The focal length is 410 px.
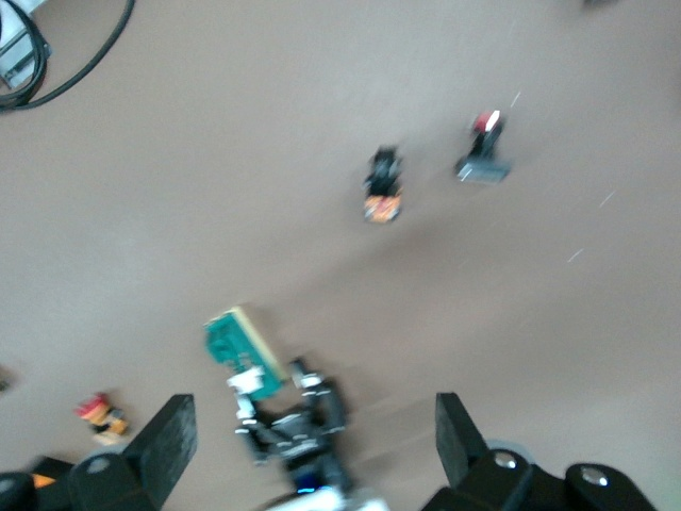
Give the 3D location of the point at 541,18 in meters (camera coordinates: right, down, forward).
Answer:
(0.195, -0.235, 0.401)

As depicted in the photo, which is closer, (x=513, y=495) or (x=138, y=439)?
(x=513, y=495)

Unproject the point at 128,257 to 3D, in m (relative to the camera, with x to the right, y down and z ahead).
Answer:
(-0.281, 0.000, 0.537)

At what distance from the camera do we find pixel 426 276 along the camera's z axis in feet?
1.610

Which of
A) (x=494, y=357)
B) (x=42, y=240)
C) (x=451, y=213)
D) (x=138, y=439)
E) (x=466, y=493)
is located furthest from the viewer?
(x=42, y=240)

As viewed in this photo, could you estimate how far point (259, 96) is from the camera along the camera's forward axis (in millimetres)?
459

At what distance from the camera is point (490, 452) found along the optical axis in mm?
110

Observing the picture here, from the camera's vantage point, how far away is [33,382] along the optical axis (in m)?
0.622

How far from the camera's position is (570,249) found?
459 millimetres

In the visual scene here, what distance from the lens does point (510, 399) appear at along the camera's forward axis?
521 mm

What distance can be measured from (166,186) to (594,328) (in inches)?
21.28

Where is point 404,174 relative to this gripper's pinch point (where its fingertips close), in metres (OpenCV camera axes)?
(0.080, -0.153, 0.296)

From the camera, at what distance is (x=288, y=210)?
491 millimetres

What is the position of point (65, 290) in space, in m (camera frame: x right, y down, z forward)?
(-0.384, 0.046, 0.565)

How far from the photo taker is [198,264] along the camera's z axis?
526 mm

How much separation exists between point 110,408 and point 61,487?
590mm

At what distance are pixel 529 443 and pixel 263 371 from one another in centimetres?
35.9

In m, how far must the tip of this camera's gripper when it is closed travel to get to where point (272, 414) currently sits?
0.436

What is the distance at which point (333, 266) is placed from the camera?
19.80 inches

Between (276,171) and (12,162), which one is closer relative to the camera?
(276,171)

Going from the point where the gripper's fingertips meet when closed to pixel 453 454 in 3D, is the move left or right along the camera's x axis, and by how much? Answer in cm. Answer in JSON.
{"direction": "right", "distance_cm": 4.5}

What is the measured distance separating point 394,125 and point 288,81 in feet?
0.411

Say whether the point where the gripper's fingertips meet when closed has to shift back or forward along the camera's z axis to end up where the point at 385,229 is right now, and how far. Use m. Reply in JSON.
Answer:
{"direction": "forward", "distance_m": 0.317}

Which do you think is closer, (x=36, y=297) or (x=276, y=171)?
(x=276, y=171)

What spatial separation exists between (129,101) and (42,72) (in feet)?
0.355

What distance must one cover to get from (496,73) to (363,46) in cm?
14.1

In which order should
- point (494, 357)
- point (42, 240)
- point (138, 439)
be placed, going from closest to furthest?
point (138, 439) → point (494, 357) → point (42, 240)
